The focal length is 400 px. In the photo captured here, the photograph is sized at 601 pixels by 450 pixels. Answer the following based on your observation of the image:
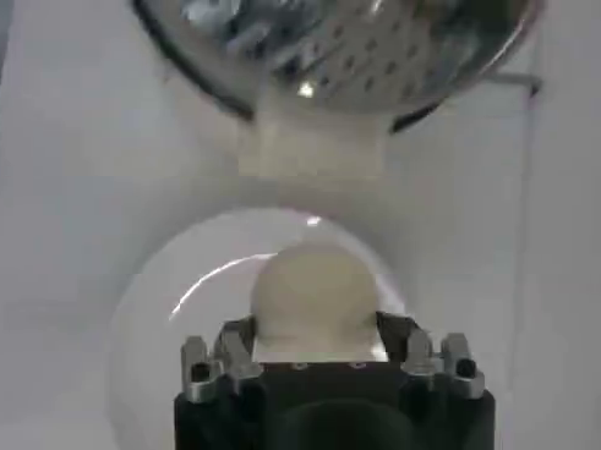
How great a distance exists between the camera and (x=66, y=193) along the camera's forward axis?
38.5cm

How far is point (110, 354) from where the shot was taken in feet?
1.20

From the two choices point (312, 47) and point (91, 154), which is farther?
point (91, 154)

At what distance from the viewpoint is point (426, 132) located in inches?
18.87

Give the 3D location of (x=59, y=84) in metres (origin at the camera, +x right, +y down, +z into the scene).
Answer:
(-0.238, -0.138, 0.391)

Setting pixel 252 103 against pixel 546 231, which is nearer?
pixel 252 103

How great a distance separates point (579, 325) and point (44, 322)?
0.62 m

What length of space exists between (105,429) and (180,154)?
0.28m

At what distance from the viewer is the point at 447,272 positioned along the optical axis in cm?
47.2

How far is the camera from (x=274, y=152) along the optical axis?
0.787 ft

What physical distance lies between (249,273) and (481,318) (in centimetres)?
28.7

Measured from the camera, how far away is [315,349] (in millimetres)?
178

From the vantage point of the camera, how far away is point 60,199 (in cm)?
38.3

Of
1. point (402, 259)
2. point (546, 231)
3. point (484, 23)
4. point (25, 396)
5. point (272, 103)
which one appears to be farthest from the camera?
point (546, 231)

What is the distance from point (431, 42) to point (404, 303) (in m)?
0.27

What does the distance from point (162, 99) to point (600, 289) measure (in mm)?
591

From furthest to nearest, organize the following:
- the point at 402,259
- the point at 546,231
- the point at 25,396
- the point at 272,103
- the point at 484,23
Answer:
1. the point at 546,231
2. the point at 402,259
3. the point at 25,396
4. the point at 484,23
5. the point at 272,103

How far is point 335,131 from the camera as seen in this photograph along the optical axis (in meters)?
0.24

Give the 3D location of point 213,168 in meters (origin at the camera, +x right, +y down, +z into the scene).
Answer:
(-0.091, -0.059, 0.419)

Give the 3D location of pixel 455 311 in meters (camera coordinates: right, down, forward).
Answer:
(0.184, 0.102, 0.471)

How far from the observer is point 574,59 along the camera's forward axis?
53.4cm

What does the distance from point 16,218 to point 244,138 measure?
0.25 m
